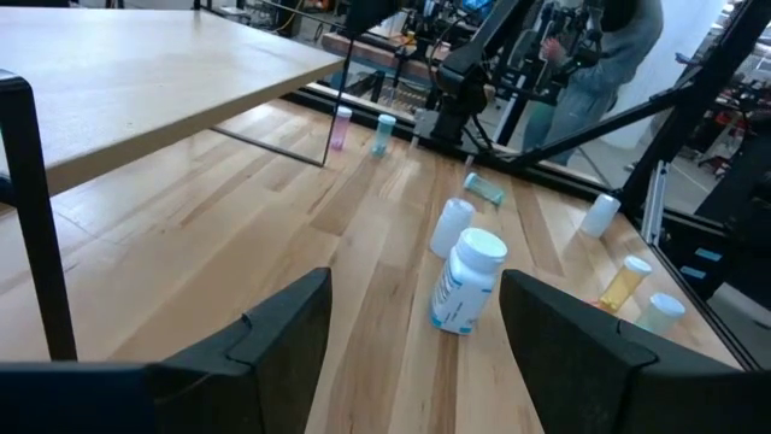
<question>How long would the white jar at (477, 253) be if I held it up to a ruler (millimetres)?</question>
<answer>Probably 90 mm.</answer>
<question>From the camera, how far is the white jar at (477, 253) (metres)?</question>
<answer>The white jar at (477, 253) sits about 0.301 m away.</answer>
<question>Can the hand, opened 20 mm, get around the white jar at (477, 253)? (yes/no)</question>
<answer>no</answer>
